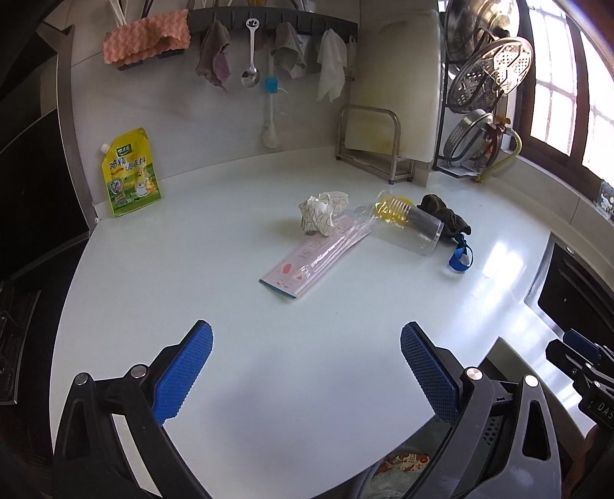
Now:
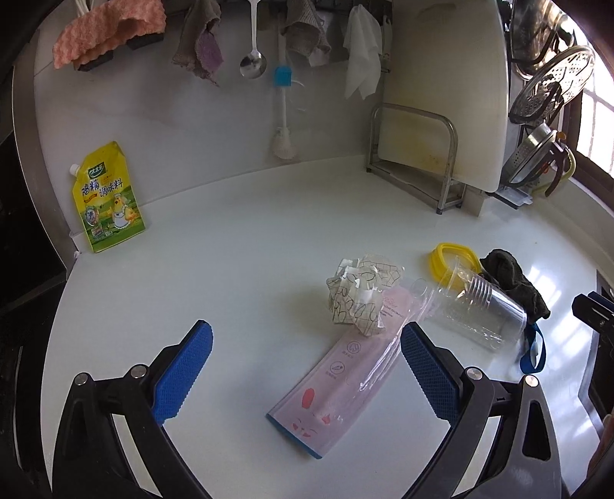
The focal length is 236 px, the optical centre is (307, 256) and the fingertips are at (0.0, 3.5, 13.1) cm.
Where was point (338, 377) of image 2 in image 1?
[307, 257]
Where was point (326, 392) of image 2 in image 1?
[299, 265]
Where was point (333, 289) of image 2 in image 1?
[303, 209]
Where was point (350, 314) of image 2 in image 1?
[314, 222]
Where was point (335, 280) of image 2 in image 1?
[304, 203]
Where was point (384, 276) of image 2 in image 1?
[336, 205]
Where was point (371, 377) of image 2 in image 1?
[330, 255]
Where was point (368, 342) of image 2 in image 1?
[327, 238]
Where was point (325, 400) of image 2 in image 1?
[299, 268]
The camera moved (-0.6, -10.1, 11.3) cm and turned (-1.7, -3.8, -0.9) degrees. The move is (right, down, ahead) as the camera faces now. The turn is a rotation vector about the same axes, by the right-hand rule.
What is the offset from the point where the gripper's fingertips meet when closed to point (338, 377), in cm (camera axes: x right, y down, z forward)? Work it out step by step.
Match in image 1: (307, 257)
Lens distortion: too large to triangulate
Depth by eye ≈ 16.3 cm
Right of the camera ≈ 2.4 cm
Down from the camera ≈ 9.2 cm
From the fingertips = (right, down, depth) − fingertips = (2.4, 9.2, 16.3) − (0.0, 3.5, 13.1) = (2.4, 5.7, 3.2) cm
If I closed now, would that point be between the fingertips? no
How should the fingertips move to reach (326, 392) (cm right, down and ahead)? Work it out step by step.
Match in image 1: (299, 265)
Lens distortion: too large to triangulate
Depth by eye ≈ 15.4 cm
Right of the camera ≈ 1.4 cm
Down from the camera ≈ 10.1 cm
From the fingertips = (right, down, depth) − fingertips = (1.4, 10.1, 15.4) − (0.0, 3.5, 13.1) = (1.4, 6.6, 2.3) cm
If I closed now, would that point be between the fingertips? no
